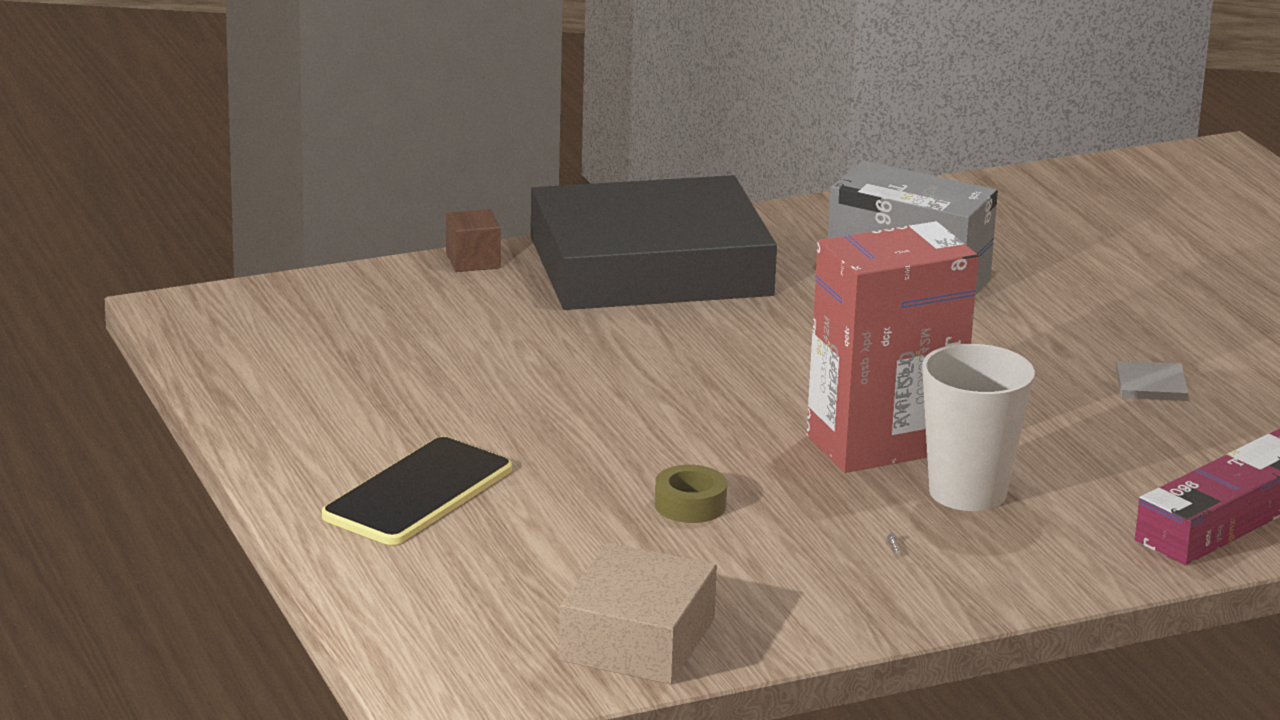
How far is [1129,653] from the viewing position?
3.663 meters

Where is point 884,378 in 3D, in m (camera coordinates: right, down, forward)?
(0.174, 0.013, 2.319)

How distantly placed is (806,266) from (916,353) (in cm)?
34.9

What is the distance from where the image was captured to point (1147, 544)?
225.5 centimetres

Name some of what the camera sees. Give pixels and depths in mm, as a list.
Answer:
- phone [416,490]: 2283 mm
- tile [1151,380]: 2473 mm

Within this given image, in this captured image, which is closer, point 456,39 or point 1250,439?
point 1250,439

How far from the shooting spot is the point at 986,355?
2.310m

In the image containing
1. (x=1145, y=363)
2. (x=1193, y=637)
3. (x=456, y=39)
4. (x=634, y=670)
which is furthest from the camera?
(x=456, y=39)

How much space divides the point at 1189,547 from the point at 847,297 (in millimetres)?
294

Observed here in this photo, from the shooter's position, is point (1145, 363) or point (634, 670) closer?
point (634, 670)

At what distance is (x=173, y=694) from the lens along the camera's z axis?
3.531m

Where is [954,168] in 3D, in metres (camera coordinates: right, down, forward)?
(0.390, -0.237, 4.043)

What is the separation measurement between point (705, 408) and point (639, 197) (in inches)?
11.46

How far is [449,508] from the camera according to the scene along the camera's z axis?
2.269m

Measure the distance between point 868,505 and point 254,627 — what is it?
1497 mm

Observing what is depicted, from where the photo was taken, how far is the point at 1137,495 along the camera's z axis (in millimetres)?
2324

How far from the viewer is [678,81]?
14.534 ft

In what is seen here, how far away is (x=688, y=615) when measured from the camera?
2091 millimetres
